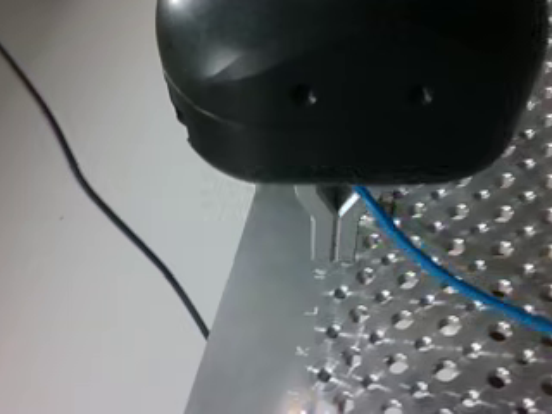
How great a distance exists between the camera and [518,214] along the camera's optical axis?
0.246m

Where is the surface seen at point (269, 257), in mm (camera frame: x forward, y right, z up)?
(274, -3, -27)

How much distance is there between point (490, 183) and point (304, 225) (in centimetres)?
9.7

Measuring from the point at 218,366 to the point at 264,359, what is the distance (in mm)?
23

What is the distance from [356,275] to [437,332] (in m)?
0.047

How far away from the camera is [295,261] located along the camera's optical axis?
0.268 meters

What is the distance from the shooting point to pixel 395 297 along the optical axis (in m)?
0.240

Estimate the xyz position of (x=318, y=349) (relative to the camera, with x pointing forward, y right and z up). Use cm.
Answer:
(23.7, 1.9, -6.5)

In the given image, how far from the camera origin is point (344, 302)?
9.70 inches

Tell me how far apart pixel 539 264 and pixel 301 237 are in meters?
0.114

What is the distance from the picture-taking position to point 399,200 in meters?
0.270

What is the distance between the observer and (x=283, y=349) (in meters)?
0.242

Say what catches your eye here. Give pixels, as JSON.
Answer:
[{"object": "blue cable", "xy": [483, 299]}]

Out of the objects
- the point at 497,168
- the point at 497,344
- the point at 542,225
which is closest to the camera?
the point at 497,344

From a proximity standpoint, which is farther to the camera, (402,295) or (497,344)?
(402,295)

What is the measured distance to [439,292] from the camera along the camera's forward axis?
0.236 meters

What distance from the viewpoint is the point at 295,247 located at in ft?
0.894
